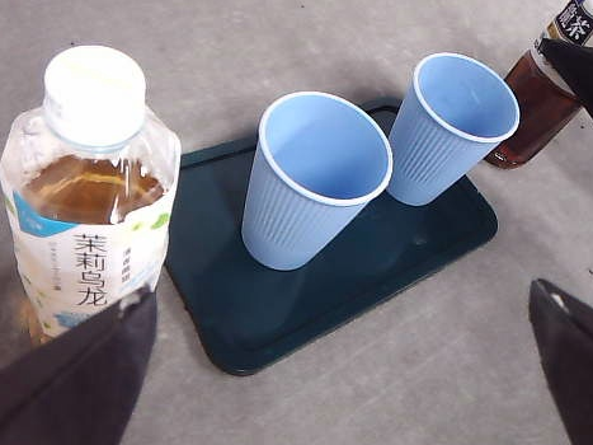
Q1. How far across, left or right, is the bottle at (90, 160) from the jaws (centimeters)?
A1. left 8.8 centimeters

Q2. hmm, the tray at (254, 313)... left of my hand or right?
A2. left

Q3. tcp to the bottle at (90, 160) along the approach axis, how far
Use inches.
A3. 3.2 inches

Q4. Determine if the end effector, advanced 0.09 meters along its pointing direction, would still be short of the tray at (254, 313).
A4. yes

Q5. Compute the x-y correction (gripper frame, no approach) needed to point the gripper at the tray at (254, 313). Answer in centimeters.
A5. left 6.0 centimeters; down 15.4 centimeters

